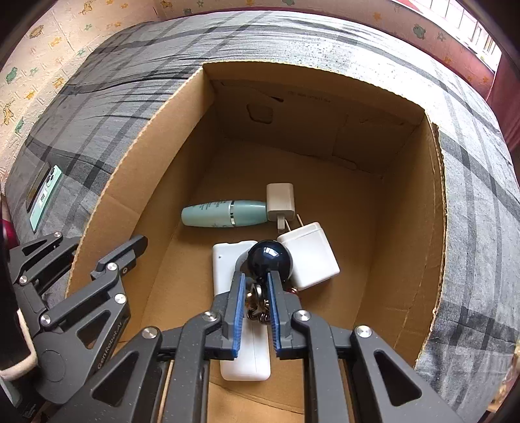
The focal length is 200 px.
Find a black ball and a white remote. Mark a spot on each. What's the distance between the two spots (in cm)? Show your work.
Black ball: at (266, 256), depth ~ 13.8 cm
White remote: at (252, 364), depth ~ 14.3 cm
Gap in the image plane ~ 10.0 cm
Depth gap = 14.3 - 13.8 = 0.5 cm
Straight-line distance = sqrt(gap in the image plane**2 + depth gap**2) = sqrt(10.0**2 + 0.5**2) = 10.0 cm
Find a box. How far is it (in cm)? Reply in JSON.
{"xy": [356, 149], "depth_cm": 18.6}
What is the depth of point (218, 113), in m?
0.208
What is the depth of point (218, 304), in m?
0.092
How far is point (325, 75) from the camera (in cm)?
12.5
